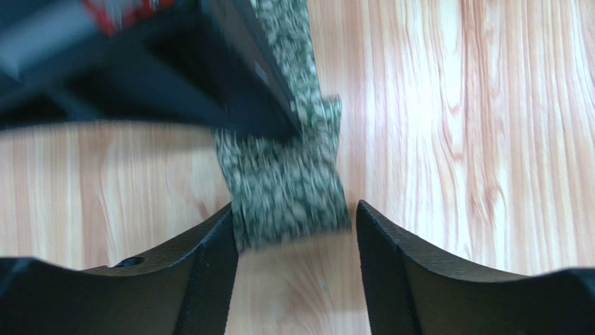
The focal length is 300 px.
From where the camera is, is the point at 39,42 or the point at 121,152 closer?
the point at 39,42

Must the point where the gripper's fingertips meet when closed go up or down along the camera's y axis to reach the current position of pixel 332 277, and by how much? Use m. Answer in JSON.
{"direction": "down", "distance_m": 0.036}

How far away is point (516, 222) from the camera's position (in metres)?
0.153

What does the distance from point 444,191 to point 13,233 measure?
0.229 metres

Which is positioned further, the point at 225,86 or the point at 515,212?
the point at 515,212

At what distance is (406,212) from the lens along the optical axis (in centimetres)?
15.5

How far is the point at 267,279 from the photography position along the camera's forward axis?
0.157 meters

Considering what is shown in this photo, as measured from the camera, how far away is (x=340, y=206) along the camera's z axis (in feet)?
0.497

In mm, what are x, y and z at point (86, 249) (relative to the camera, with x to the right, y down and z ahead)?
(-115, 42, 159)

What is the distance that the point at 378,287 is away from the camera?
0.105m

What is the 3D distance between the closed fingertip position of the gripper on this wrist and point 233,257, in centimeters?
4.1

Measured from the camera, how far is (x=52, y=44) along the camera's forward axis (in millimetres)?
71

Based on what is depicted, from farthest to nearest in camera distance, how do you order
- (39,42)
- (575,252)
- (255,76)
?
(575,252), (255,76), (39,42)

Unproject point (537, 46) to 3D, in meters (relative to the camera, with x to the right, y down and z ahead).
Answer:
(0.121, -0.064, 0.153)

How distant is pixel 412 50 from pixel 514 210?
9.7cm

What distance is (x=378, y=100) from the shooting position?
6.11 inches

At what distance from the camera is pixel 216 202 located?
6.20 inches

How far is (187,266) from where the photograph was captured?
7.5cm

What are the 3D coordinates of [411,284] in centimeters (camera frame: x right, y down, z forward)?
(2.7, 2.8, 7.4)

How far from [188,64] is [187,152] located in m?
0.069

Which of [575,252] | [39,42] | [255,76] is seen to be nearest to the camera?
[39,42]

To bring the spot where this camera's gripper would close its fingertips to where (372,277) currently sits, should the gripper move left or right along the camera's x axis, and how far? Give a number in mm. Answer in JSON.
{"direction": "right", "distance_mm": 27}

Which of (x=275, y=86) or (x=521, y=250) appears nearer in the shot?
(x=275, y=86)

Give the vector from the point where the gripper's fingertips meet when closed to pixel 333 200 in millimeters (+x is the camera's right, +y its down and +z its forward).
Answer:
(17, -4, 2)

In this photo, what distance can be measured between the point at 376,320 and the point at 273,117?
0.087 m

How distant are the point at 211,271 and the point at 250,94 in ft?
0.208

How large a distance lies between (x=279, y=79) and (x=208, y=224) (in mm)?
66
